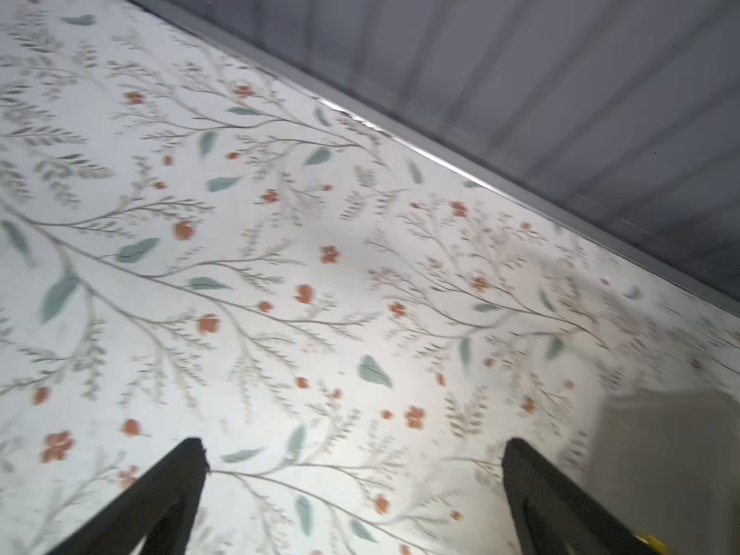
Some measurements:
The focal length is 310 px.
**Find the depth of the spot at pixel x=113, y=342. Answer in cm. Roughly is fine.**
around 20 cm

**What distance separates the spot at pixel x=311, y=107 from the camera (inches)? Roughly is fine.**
around 12 in

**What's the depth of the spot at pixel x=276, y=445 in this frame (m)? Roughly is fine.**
around 0.21 m

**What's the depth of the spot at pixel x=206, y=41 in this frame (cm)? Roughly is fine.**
around 30 cm

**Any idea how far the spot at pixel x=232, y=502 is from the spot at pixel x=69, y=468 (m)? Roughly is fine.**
around 0.10 m

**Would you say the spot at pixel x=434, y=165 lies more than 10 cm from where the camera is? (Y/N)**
Y

